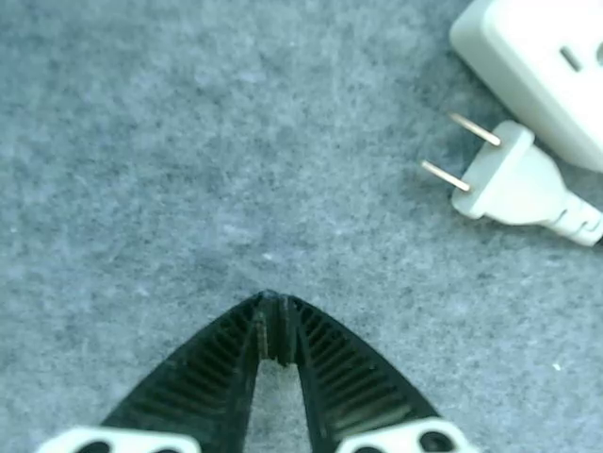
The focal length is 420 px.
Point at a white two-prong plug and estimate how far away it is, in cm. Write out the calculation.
Pixel: (512, 184)
Edges: (507, 223), (529, 131)
Span in the image = √((529 - 507)² + (223 - 131)²) = 95 px
Physical span ≈ 2.3 cm
Depth = focal length × physical span / span in the image = 420 × 2.3 / 95 = 10.2 cm
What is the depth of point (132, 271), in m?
0.12
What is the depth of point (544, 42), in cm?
8.4
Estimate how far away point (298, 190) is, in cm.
11.2
